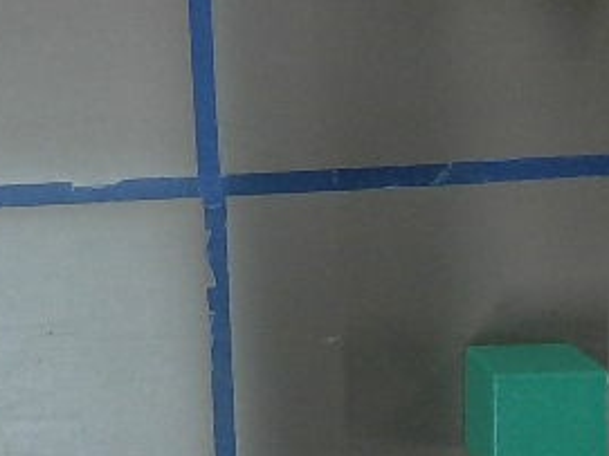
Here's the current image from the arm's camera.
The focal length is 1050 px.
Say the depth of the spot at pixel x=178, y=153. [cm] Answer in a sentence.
Measured from the camera, the spot at pixel x=178, y=153 is 47.5 cm away.
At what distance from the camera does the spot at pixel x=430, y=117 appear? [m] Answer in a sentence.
In this image, the depth of the spot at pixel x=430, y=117 is roughly 0.482 m.
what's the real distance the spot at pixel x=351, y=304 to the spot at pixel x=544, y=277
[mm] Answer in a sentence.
The distance from the spot at pixel x=351, y=304 to the spot at pixel x=544, y=277 is 90 mm.
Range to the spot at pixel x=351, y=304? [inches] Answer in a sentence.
The camera is separated from the spot at pixel x=351, y=304 by 19.4 in.
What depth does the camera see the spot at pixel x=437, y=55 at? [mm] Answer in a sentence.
The range from the camera to the spot at pixel x=437, y=55 is 477 mm.
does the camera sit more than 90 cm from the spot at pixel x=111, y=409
no
